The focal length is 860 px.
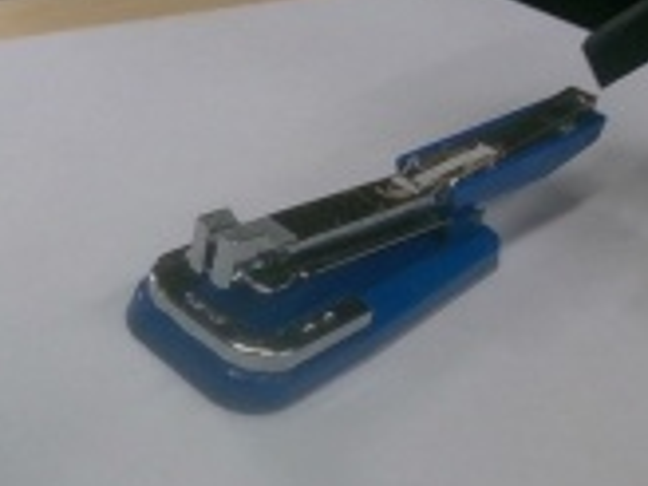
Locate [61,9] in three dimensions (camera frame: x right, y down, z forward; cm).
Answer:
(-14.3, -12.6, 46.8)

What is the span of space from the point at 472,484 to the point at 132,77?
249 mm

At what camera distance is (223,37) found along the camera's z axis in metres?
0.449

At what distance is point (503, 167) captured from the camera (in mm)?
309

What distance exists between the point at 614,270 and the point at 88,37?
25.9 centimetres

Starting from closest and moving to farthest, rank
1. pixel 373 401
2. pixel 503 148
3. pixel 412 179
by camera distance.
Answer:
pixel 373 401 < pixel 412 179 < pixel 503 148

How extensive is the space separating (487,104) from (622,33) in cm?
12.2

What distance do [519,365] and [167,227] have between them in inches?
4.87

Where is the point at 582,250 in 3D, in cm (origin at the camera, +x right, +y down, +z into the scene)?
(9.8, 0.4, 33.7)

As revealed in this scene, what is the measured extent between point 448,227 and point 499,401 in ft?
0.218

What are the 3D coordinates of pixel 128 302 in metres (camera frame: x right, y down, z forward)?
(-0.059, 0.018, 0.253)

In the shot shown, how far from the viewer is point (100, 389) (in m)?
0.220

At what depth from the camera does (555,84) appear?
49.2 cm

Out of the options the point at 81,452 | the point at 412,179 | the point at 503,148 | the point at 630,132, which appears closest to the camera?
the point at 81,452

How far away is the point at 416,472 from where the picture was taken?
8.58 inches

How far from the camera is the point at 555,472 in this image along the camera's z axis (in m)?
0.229

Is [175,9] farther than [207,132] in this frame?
Yes

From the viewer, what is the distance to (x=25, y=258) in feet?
0.852

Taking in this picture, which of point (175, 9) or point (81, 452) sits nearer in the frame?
point (81, 452)

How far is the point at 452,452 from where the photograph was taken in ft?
0.746

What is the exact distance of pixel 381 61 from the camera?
467mm

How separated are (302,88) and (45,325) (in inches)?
8.44

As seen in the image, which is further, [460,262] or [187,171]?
[187,171]
